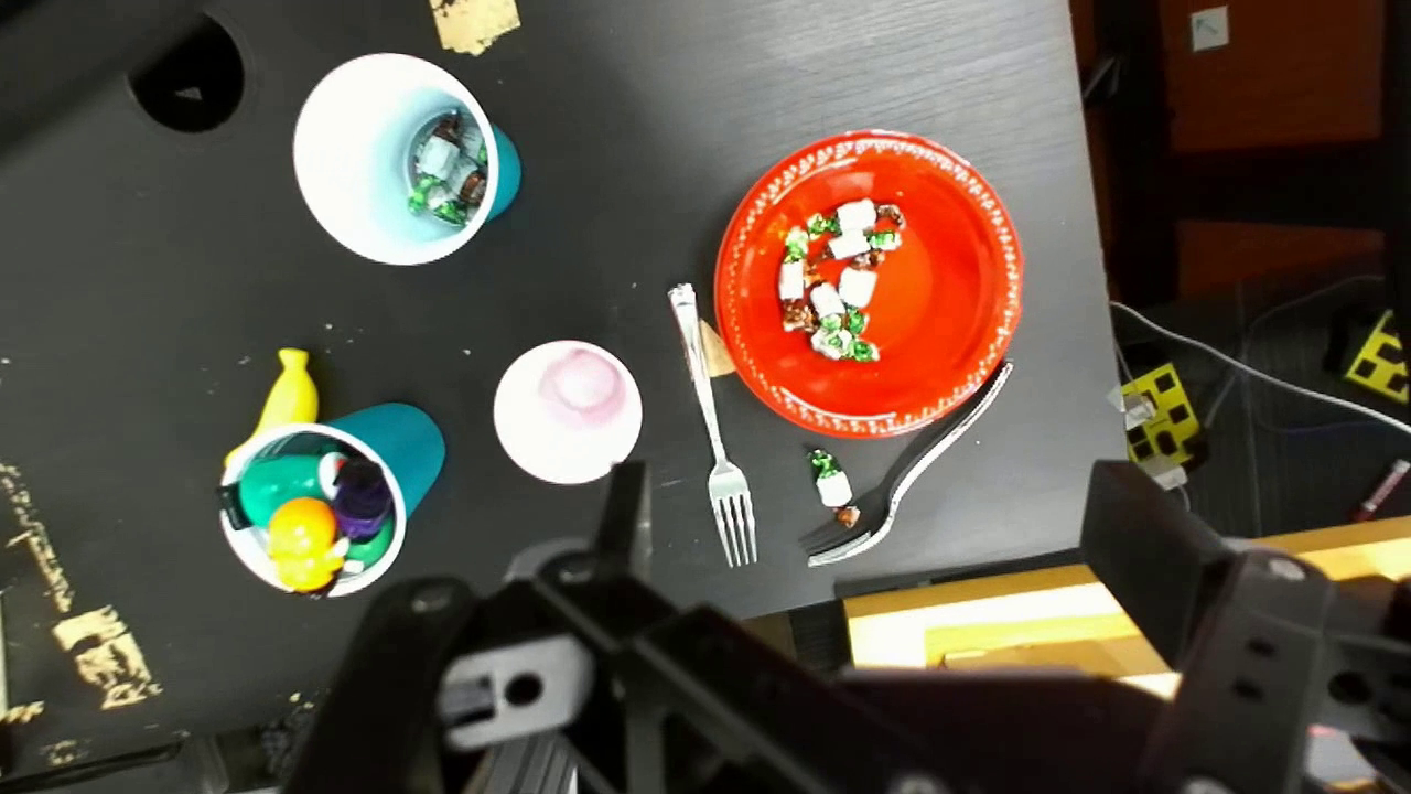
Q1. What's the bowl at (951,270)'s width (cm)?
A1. about 17.7 centimetres

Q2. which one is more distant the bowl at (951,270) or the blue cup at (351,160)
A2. the bowl

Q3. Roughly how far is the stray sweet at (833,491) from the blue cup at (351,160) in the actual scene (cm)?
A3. about 35.1 centimetres

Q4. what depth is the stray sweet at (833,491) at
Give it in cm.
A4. about 54.6 centimetres

